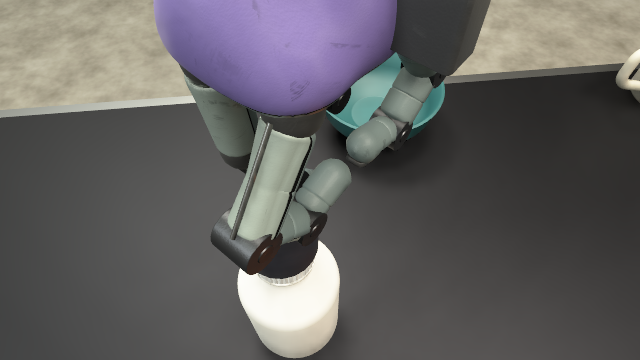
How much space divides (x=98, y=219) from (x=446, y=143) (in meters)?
0.357

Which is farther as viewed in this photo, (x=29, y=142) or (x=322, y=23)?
(x=29, y=142)

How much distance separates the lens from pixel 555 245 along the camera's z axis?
1.258 feet

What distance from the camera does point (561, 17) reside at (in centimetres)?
193.0

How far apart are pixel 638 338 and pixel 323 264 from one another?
270 mm

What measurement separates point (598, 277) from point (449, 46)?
14.00 inches

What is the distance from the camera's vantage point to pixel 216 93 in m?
0.139

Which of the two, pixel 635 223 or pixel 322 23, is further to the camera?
pixel 635 223

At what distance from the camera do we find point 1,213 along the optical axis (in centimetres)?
41.2

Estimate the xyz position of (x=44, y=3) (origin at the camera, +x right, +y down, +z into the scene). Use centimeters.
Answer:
(-133.3, -85.4, 205.9)

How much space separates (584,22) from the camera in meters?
1.908

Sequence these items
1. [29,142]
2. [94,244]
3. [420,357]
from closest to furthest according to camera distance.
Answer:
[420,357] < [94,244] < [29,142]

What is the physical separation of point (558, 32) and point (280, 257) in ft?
6.867

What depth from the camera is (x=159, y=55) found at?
183.0 cm

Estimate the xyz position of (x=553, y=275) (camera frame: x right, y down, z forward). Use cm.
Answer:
(20.2, 8.3, 36.8)

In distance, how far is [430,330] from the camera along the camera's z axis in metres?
0.344

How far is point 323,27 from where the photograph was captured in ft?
0.323

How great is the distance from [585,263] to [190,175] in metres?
0.378

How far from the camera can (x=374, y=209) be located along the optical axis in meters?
0.408

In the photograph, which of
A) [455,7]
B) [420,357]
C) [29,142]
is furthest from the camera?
[29,142]

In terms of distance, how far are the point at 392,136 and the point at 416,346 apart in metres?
0.215

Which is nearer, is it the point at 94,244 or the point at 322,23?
the point at 322,23

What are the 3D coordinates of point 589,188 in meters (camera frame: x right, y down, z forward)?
(0.264, 0.008, 0.417)
